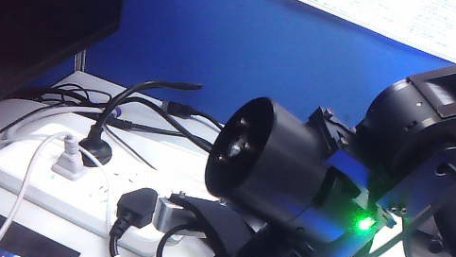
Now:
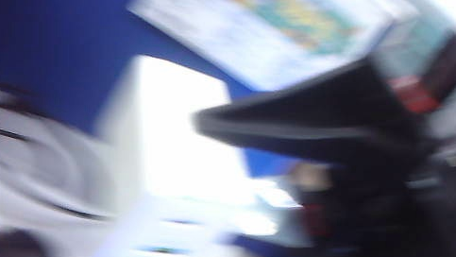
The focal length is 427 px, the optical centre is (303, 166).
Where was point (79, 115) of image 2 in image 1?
[229, 107]
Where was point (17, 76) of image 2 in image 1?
[172, 79]
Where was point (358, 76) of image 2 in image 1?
out of view
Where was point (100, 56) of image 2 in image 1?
[243, 43]
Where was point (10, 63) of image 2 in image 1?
[165, 68]
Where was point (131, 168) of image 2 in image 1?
out of view
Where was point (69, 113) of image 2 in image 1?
[219, 107]
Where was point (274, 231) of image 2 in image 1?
out of view
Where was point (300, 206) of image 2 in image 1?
out of view
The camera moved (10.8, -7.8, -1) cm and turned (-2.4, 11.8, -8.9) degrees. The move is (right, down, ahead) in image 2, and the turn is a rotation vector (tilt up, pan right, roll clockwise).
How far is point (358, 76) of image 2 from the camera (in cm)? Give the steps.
Match in image 1: out of view, so can't triangulate
Depth ≈ 18.0 cm
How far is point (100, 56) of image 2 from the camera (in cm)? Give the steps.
Match in image 1: (243, 43)
Lens distortion: small
Corrected for the turn = (243, 43) rotated by (2.4, -11.8, 8.9) degrees = (171, 2)
Parallax in x = 171 - 100 = 71 px
Pixels from centre = 171 - 303 = -132 px
Depth = (focal length · move right - pixels from centre · move ahead) / parallax = (427 · 10.8 - (-132) · (-1)) / 71 = (4611.6 - 132) / 71 = 4479.6 / 71 = 63.1 cm
